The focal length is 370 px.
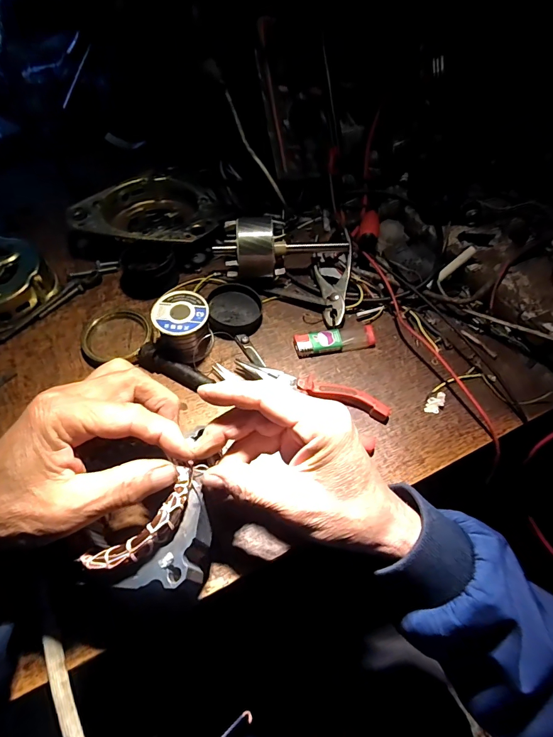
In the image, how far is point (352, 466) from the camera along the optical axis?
8.65 inches

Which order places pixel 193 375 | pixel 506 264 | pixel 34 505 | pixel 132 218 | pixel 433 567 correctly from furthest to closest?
pixel 132 218 → pixel 506 264 → pixel 193 375 → pixel 433 567 → pixel 34 505

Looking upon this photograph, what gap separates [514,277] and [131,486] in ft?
1.398

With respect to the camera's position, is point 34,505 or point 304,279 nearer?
point 34,505

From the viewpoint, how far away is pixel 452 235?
0.444 metres

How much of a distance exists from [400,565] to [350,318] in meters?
0.254

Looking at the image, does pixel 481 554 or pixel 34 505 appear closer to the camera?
pixel 34 505

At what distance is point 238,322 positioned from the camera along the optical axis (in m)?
0.393

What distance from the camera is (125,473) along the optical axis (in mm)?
214

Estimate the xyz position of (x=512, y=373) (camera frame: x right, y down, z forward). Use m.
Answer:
(0.236, 0.005, 0.372)

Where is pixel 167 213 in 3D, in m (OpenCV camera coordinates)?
(-0.143, -0.203, 0.487)

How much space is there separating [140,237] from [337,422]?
317 mm

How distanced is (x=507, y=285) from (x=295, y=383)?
0.838ft

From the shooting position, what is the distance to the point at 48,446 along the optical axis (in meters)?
0.203

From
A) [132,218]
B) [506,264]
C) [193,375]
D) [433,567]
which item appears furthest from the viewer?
[132,218]

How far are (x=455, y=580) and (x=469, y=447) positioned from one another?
0.136 m

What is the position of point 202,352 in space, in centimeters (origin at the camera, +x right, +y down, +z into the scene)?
(-7.6, -1.6, 37.8)

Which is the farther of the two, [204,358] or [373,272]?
[373,272]

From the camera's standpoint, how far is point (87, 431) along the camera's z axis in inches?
8.33

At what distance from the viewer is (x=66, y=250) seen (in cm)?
45.0

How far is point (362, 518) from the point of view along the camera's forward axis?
0.220 meters

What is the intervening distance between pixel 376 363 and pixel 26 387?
34.2 cm

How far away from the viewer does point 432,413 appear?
0.351 m
